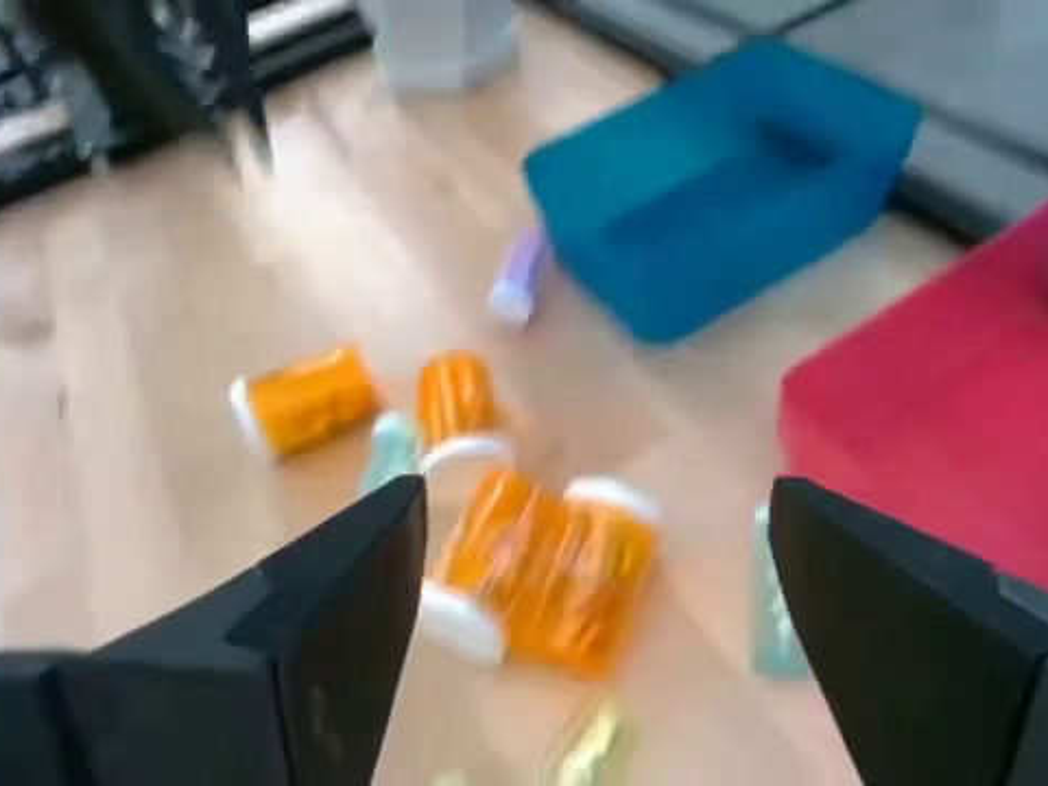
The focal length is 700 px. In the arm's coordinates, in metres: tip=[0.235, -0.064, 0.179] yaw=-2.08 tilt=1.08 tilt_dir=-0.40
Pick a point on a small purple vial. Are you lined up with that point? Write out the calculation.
Small purple vial: pixel (511, 302)
Going straight down, the gripper lands at: (664, 781)
Gap right in the picture ≈ -0.056 m
Gap up in the picture ≈ 0.247 m
Picture right, in the arm's axes = (cos(yaw), sin(yaw)) = (cos(-2.08), sin(-2.08)) = (-0.487, -0.873)
Picture up, in the arm's axes = (-sin(yaw), cos(yaw)) = (0.873, -0.487)
Move = gap right · picture right + gap up · picture up = -0.056 · (-0.487, -0.873) + 0.247 · (0.873, -0.487) = (0.243, -0.071) m
Target = tip + move = (0.235, -0.064) + (0.243, -0.071) = (0.478, -0.135) m
Distance to move = √(0.243² + (-0.071)²) = 0.253 m
Lined up (within 0.02 m)? 0.253 ≥ 0.02, so no
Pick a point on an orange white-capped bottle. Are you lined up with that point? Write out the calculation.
Orange white-capped bottle: pixel (302, 402)
Going straight down, the gripper lands at: (664, 781)
Gap right in the picture ≈ -0.163 m
Gap up in the picture ≈ 0.175 m
Picture right, in the arm's axes = (cos(yaw), sin(yaw)) = (cos(-2.08), sin(-2.08)) = (-0.487, -0.873)
Picture up, in the arm's axes = (-sin(yaw), cos(yaw)) = (0.873, -0.487)
Move = gap right · picture right + gap up · picture up = -0.163 · (-0.487, -0.873) + 0.175 · (0.873, -0.487) = (0.232, 0.057) m
Target = tip + move = (0.235, -0.064) + (0.232, 0.057) = (0.467, -0.007) m
Distance to move = √(0.232² + 0.057²) = 0.239 m
Lined up (within 0.02 m)? 0.239 ≥ 0.02, so no
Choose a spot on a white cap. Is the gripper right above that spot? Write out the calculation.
White cap: pixel (457, 623)
Going straight down, the gripper lands at: (664, 781)
Gap right in the picture ≈ -0.076 m
Gap up in the picture ≈ 0.057 m
Picture right, in the arm's axes = (cos(yaw), sin(yaw)) = (cos(-2.08), sin(-2.08)) = (-0.487, -0.873)
Picture up, in the arm's axes = (-sin(yaw), cos(yaw)) = (0.873, -0.487)
Move = gap right · picture right + gap up · picture up = -0.076 · (-0.487, -0.873) + 0.057 · (0.873, -0.487) = (0.087, 0.039) m
Target = tip + move = (0.235, -0.064) + (0.087, 0.039) = (0.322, -0.025) m
Distance to move = √(0.087² + 0.039²) = 0.095 m
Lined up (within 0.02 m)? 0.095 ≥ 0.02, so no
